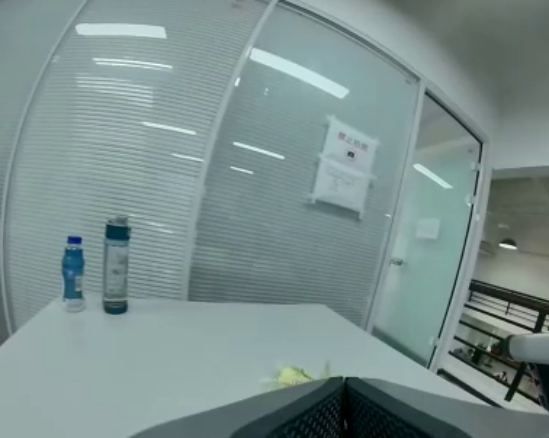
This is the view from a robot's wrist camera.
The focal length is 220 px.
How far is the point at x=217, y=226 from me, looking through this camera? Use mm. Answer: 1087
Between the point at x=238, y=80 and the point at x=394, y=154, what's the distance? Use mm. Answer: 986
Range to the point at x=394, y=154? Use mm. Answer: 1271
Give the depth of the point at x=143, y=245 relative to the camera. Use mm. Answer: 1009
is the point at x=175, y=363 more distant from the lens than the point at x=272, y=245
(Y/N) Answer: N
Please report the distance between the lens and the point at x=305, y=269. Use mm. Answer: 1158
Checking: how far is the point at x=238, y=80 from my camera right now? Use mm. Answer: 1116
